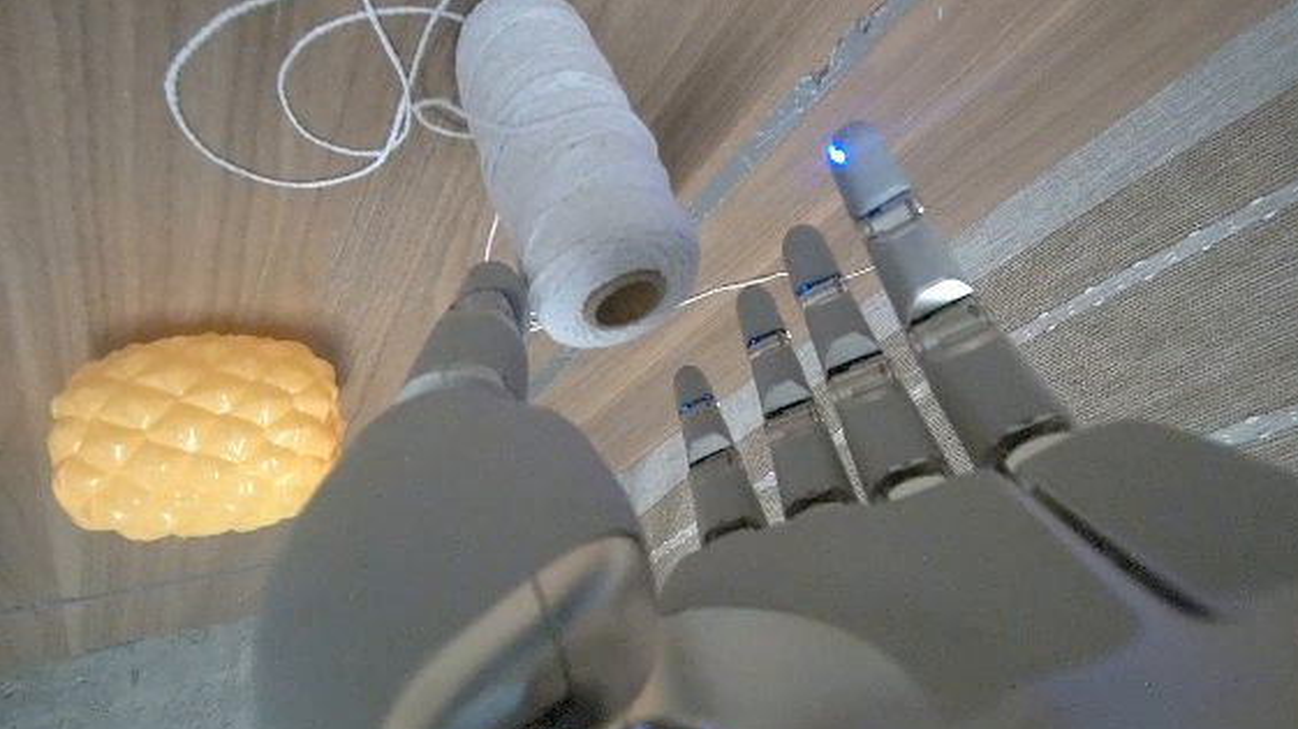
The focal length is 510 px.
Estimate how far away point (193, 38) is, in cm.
14.4
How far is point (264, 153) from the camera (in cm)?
17.8
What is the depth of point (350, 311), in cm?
25.7
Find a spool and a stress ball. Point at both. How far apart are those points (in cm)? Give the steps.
Spool: at (579, 174), depth ≈ 13.2 cm
Stress ball: at (197, 433), depth ≈ 20.7 cm
Gap across the image ≈ 18.1 cm
Depth gap = 20.7 - 13.2 = 7.5 cm
Total distance = √(gap across the image² + depth gap²) = √(18.1² + 7.5²) = 19.6 cm
